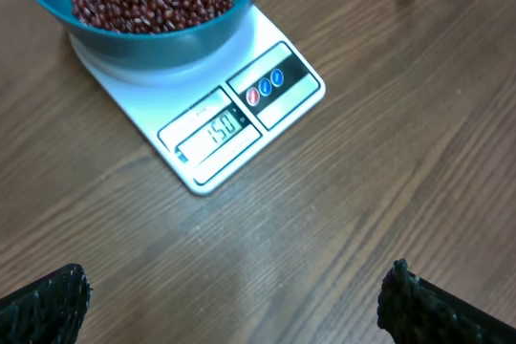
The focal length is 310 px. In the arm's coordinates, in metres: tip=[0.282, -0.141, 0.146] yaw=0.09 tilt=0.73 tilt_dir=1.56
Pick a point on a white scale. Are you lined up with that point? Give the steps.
White scale: pixel (210, 108)
Where the gripper would land, going straight down: (222, 269)
Gap right in the image ≈ -0.013 m
Gap up in the image ≈ 0.127 m
Image right, in the arm's axes = (cos(yaw), sin(yaw)) = (cos(0.09), sin(0.09)) = (0.996, 0.090)
Image up, in the arm's axes = (-sin(yaw), cos(yaw)) = (-0.090, 0.996)
Move = gap right × image right + gap up × image up = -0.013 × (0.996, 0.090) + 0.127 × (-0.090, 0.996) = (-0.024, 0.125) m
Goal = tip + move = (0.282, -0.141) + (-0.024, 0.125) = (0.258, -0.016) m
Distance to move = √((-0.024)² + 0.125²) = 0.127 m
Lined up (within 0.02 m)? 0.127 ≥ 0.02, so no
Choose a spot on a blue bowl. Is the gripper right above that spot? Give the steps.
Blue bowl: pixel (161, 51)
Where the gripper would land, going straight down: (222, 269)
Gap right in the image ≈ -0.043 m
Gap up in the image ≈ 0.132 m
Image right, in the arm's axes = (cos(yaw), sin(yaw)) = (cos(0.09), sin(0.09)) = (0.996, 0.090)
Image up, in the arm's axes = (-sin(yaw), cos(yaw)) = (-0.090, 0.996)
Move = gap right × image right + gap up × image up = -0.043 × (0.996, 0.090) + 0.132 × (-0.090, 0.996) = (-0.055, 0.128) m
Goal = tip + move = (0.282, -0.141) + (-0.055, 0.128) = (0.227, -0.013) m
Distance to move = √((-0.055)² + 0.128²) = 0.139 m
Lined up (within 0.02 m)? 0.139 ≥ 0.02, so no
